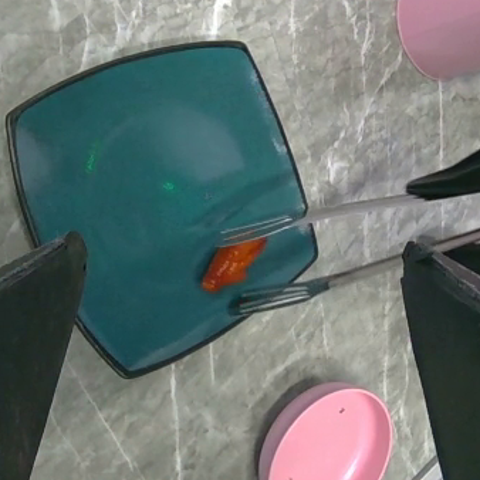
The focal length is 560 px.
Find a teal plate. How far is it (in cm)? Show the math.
Location: (154, 151)
Edges: (108, 63), (217, 335)
Size in pixels = sqrt((217 - 108)^2 + (335 - 63)^2) = 293 px
True size: about 18.5 cm
Depth = focal length * true size / size in pixels = 560 * 18.5 / 293 = 35.4 cm
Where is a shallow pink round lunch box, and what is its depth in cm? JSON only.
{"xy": [327, 446], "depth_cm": 42.9}
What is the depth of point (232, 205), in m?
0.383
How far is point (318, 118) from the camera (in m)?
0.454
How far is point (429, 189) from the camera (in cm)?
34.0
